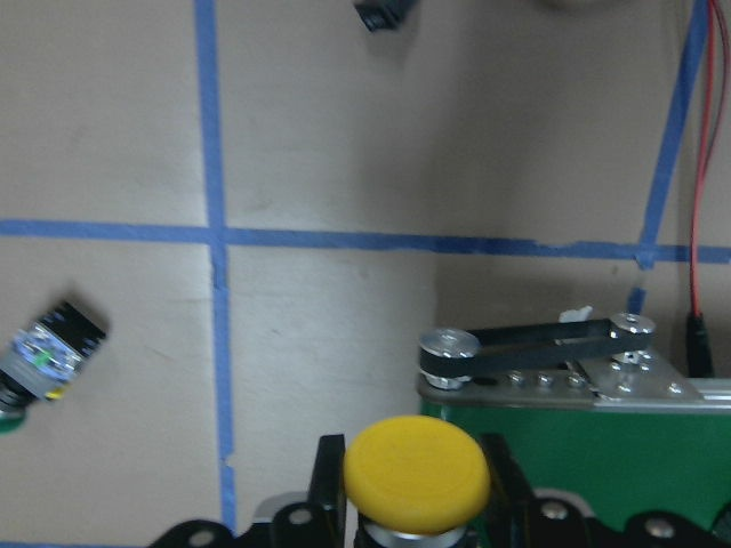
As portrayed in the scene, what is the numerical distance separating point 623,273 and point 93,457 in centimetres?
34.9

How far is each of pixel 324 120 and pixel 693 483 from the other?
26.1cm

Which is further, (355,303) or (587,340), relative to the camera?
(355,303)

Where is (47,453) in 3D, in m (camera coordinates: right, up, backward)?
(-0.210, -0.116, -0.345)

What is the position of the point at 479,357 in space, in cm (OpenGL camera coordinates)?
(5.0, -3.7, -24.2)

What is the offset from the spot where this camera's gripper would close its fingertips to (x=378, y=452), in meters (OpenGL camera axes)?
(-0.010, 0.009, 0.015)

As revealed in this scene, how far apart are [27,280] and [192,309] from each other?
94 millimetres

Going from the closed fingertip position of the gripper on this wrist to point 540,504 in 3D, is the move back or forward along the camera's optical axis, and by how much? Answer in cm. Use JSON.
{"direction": "back", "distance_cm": 4.6}

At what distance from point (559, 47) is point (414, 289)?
0.145m

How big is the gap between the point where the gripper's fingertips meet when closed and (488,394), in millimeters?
99

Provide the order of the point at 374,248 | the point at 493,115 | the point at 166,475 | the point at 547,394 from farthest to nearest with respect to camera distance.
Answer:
the point at 166,475, the point at 374,248, the point at 493,115, the point at 547,394

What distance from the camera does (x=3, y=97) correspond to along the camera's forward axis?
0.874ft

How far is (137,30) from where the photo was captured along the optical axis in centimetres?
25.6

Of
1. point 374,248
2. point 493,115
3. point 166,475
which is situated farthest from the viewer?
point 166,475

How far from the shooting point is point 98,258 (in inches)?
11.71

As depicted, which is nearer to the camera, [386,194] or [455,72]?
[455,72]

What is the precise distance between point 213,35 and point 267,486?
0.903 ft

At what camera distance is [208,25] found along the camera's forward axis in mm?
256

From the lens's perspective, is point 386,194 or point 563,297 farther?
point 563,297

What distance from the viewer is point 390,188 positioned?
28.4cm

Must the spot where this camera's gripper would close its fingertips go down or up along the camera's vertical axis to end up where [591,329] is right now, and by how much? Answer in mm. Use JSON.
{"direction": "up", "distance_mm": 30}

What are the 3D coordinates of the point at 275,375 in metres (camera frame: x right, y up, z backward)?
(-0.057, -0.060, -0.324)

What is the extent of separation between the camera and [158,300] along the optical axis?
306 mm

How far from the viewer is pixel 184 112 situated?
10.62 inches

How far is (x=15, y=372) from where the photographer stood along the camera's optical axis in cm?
29.0

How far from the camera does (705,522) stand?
0.894 feet

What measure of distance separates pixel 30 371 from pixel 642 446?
321mm
